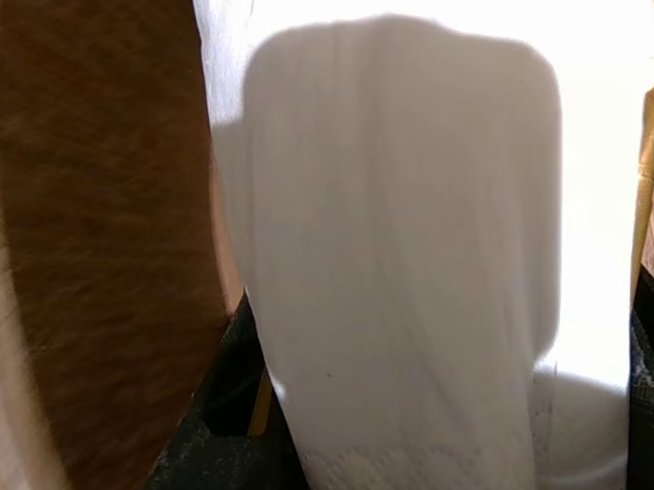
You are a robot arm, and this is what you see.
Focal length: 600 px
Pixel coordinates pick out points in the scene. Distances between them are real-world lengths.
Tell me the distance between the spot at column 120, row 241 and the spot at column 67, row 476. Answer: 2.4 inches
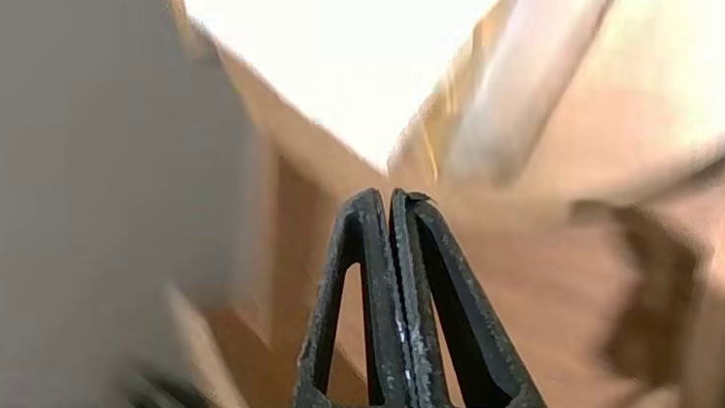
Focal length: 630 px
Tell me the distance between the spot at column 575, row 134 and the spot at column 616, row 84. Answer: 0.9 inches
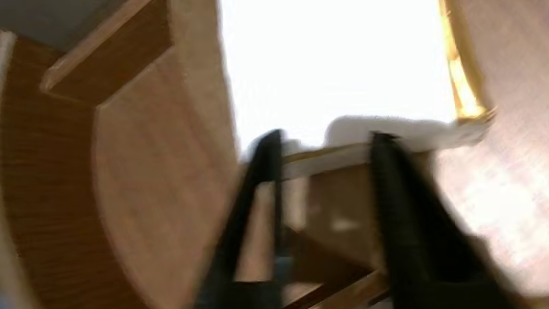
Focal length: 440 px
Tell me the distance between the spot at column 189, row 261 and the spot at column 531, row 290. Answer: 10.0 inches
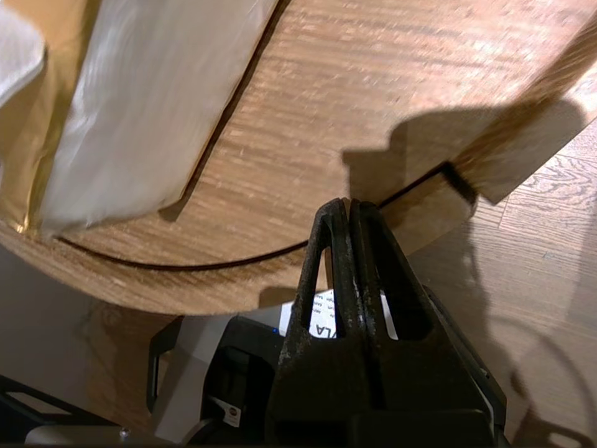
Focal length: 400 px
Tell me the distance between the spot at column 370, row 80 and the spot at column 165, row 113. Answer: 2.6 inches
